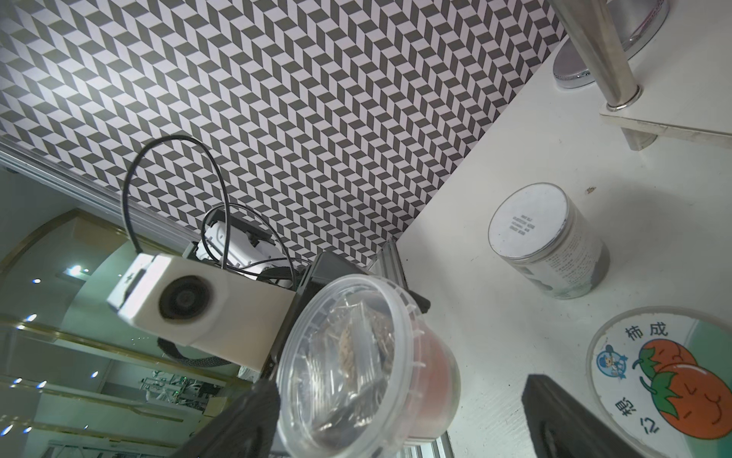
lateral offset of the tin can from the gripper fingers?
14.0 cm right
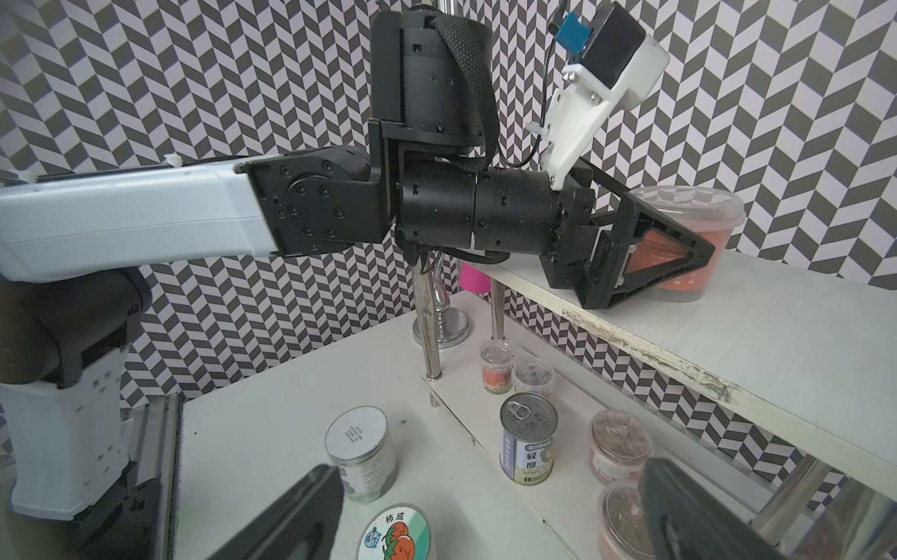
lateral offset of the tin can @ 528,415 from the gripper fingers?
6.8 cm right
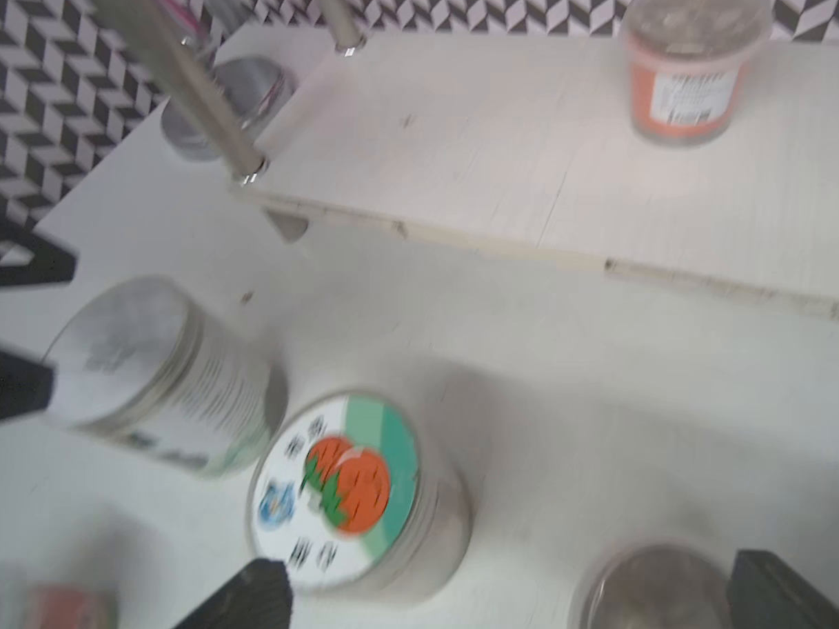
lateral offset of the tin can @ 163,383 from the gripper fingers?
16.8 cm left
